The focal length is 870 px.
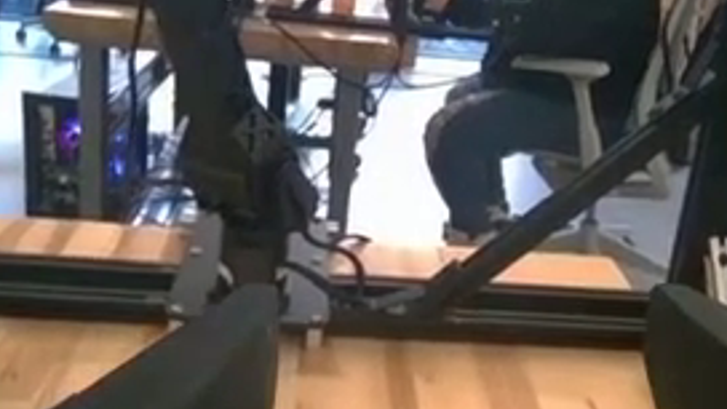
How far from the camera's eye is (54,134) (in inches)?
101.91

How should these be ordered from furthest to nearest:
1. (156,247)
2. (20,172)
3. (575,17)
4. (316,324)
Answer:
(20,172)
(575,17)
(156,247)
(316,324)

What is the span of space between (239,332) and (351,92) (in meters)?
2.089

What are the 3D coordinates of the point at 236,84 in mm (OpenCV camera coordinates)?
(-88, -85, 608)

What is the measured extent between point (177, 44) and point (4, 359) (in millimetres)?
278

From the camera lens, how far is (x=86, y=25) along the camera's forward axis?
6.207ft

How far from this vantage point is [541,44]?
2410mm

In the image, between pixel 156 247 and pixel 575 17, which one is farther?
pixel 575 17

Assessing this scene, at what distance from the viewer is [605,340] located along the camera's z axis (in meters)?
0.749

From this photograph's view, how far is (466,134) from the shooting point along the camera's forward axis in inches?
103.30

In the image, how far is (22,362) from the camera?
656mm

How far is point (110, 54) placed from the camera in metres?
2.066

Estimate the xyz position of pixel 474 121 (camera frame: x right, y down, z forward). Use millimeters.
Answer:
(335, -252, 2597)

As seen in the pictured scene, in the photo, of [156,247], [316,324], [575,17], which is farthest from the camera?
[575,17]

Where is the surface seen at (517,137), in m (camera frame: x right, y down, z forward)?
(0.459, -0.201, 2.566)

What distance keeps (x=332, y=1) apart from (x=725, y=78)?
177.4cm

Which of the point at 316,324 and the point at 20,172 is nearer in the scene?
the point at 316,324

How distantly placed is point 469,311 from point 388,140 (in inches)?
116.21

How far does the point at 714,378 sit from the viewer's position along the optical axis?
8.7cm

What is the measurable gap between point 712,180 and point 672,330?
0.648 metres

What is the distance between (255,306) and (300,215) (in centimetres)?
59.6

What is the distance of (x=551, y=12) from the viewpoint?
2.380 metres
